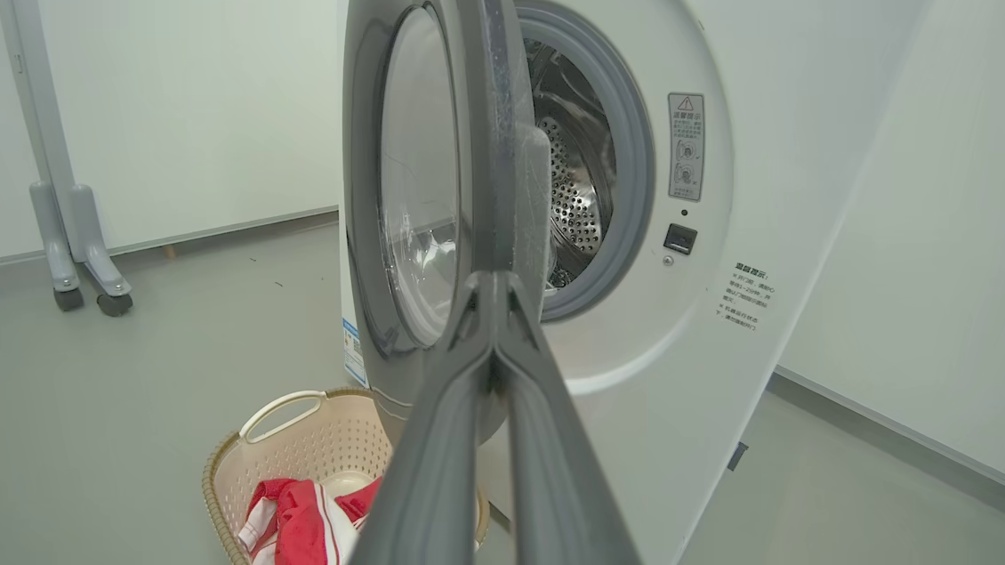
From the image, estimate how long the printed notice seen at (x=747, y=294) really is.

Roughly 1.7 inches

